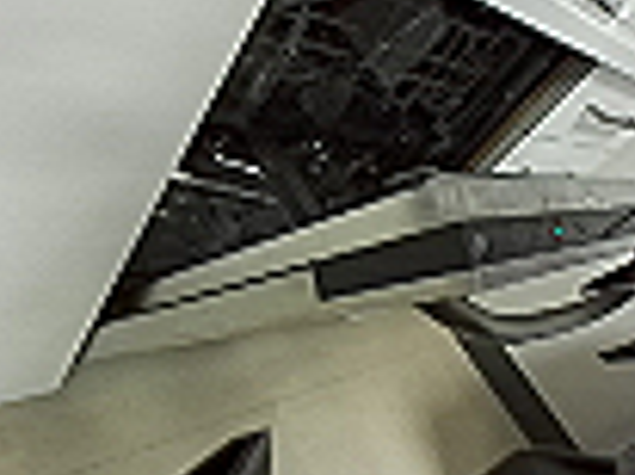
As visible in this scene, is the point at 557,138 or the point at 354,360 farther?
the point at 354,360

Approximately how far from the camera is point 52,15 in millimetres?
402

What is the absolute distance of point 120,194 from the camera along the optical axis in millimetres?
585

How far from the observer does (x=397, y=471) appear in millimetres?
1218

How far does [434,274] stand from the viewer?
402 millimetres

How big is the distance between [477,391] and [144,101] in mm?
1324

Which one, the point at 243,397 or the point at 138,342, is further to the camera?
the point at 243,397

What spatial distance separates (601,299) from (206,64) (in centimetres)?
50.8

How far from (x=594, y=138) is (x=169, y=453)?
101.6 centimetres

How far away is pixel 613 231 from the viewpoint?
56.7cm

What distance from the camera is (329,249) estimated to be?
0.49 m

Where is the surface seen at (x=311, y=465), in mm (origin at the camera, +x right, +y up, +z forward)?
(-11, -449, 1121)

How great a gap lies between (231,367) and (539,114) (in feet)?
2.53

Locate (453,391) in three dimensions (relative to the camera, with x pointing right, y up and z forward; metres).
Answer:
(0.363, -0.411, 1.493)

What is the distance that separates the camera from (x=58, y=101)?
462 mm

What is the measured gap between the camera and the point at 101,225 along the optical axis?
2.020 feet

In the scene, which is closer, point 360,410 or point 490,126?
point 490,126

